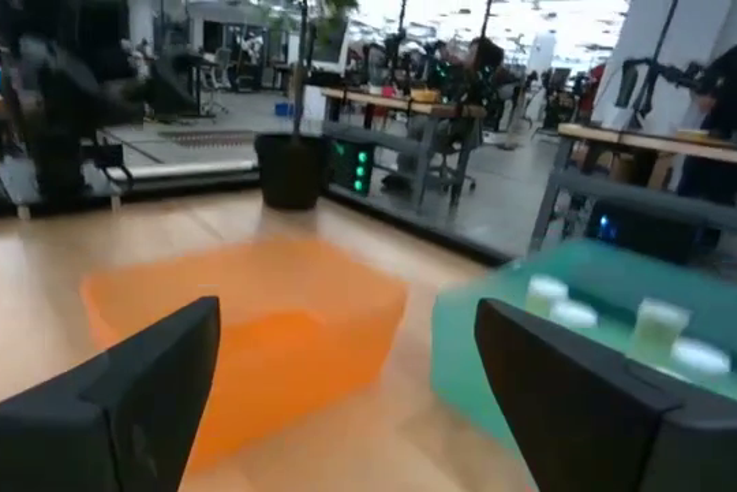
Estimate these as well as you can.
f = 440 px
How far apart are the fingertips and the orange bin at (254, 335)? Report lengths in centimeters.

about 24.5 cm

